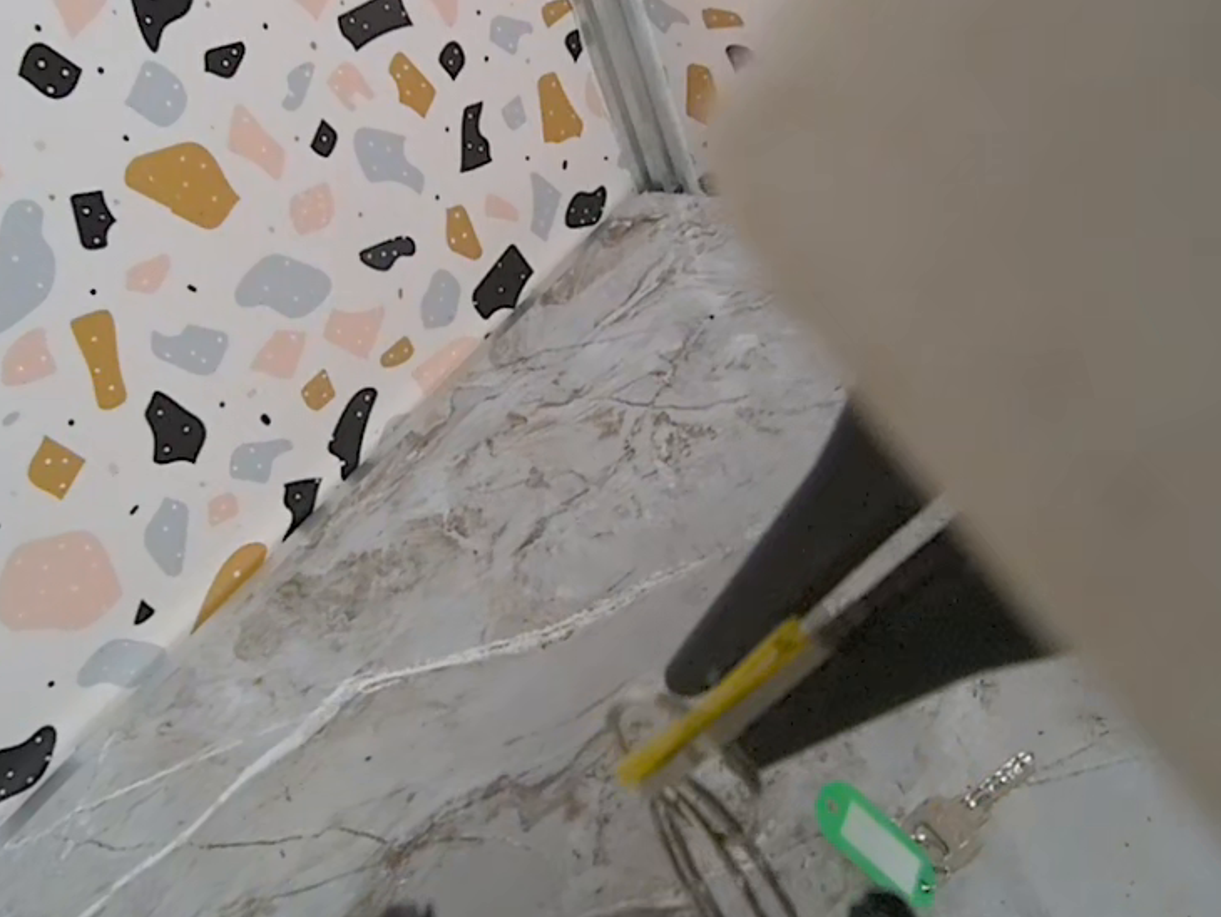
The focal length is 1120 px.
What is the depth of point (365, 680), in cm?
53.9
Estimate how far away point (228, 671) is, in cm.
57.8
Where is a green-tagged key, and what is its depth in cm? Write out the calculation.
Location: (860, 832)
Edge pixels: (818, 795), (933, 895)
Size in pixels = √((933 − 818)² + (895 − 795)²) = 152 px
Actual size ≈ 4.9 cm
Depth = focal length × actual size / size in pixels = 1120 × 4.9 / 152 = 36.1 cm
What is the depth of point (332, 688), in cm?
54.3
